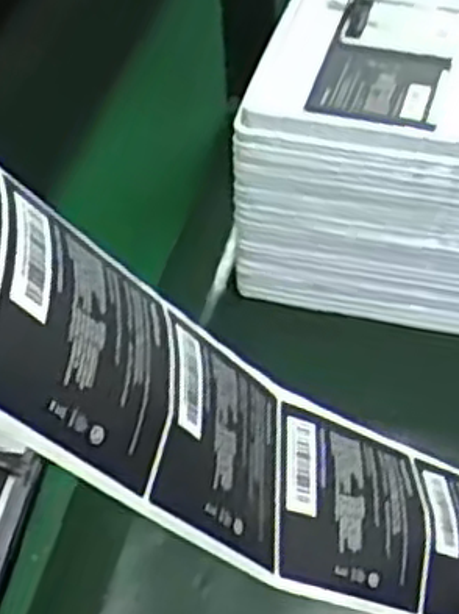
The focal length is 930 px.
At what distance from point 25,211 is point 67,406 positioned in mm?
61

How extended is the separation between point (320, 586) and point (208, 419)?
8.9 centimetres

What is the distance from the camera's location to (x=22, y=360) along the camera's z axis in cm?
26.6

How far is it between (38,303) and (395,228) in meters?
0.42

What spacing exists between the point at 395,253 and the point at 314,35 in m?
0.23

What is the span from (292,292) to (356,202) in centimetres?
10.1

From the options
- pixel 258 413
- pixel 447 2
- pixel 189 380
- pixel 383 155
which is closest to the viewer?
pixel 189 380

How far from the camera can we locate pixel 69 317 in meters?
0.28

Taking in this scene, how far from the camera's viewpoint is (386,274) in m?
0.68

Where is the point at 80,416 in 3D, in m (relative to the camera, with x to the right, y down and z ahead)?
(-0.045, 0.033, 0.280)

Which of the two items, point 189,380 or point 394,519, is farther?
point 394,519

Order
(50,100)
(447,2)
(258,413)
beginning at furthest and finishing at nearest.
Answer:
(50,100) > (447,2) > (258,413)

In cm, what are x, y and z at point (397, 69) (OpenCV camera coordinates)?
(11.9, -16.7, 67.2)

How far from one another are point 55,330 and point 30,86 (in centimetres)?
106.9

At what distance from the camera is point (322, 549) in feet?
1.23

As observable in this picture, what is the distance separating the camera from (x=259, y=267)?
710mm

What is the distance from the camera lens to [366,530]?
39.2 centimetres

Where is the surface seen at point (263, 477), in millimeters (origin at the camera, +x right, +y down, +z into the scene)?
(13, 68, 365)

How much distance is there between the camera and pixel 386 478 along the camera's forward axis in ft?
1.36

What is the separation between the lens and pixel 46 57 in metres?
1.26

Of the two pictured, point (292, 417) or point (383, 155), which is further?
point (383, 155)

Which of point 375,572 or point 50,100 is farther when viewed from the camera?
point 50,100

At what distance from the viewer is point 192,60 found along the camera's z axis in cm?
119.2
